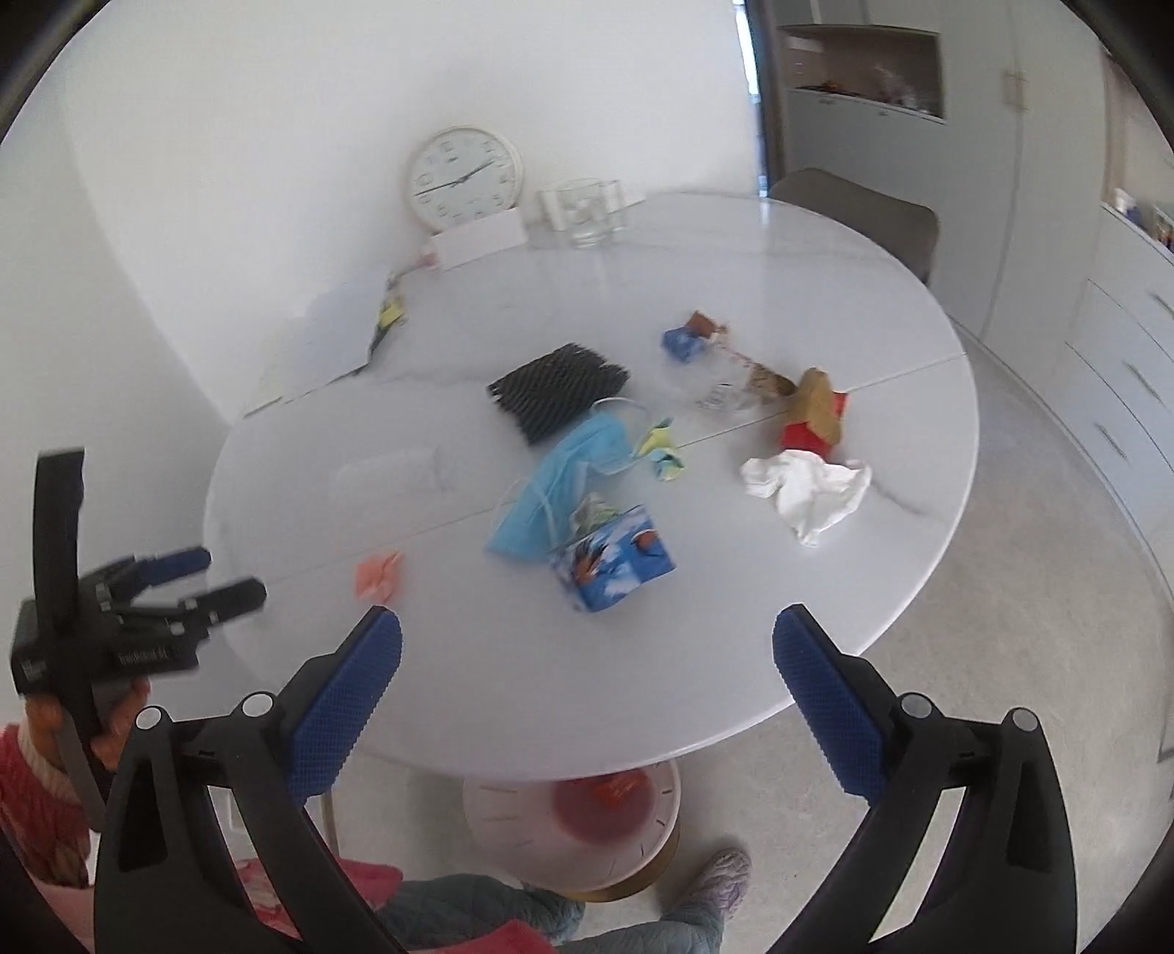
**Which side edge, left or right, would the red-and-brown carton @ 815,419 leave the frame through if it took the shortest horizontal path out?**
right

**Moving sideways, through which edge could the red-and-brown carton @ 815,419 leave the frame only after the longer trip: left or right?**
left

